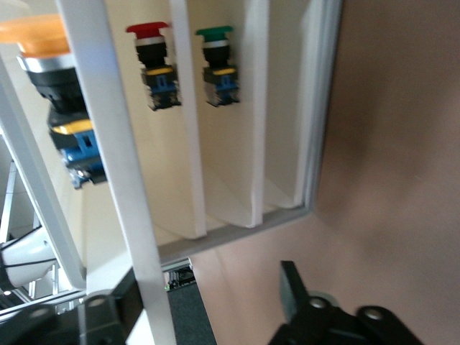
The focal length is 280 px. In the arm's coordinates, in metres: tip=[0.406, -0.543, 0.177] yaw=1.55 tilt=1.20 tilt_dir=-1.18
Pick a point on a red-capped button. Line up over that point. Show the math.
Red-capped button: at (146, 30)
Where the gripper would land: (421, 208)
Gap right in the picture ≈ -0.177 m
Gap up in the picture ≈ 0.135 m
Picture right, in the arm's axes = (cos(yaw), sin(yaw)) = (cos(1.55), sin(1.55)) = (0.021, 1.000)
Picture up, in the arm's axes = (-sin(yaw), cos(yaw)) = (-1.000, 0.021)
Move = gap right × picture right + gap up × picture up = -0.177 × (0.021, 1.000) + 0.135 × (-1.000, 0.021) = (-0.139, -0.174) m
New position = tip + move = (0.406, -0.543) + (-0.139, -0.174) = (0.267, -0.717) m
Distance to move = √((-0.139)² + (-0.174)²) = 0.223 m
Lined up before moving (within 0.02 m)? 0.223 ≥ 0.02, so no
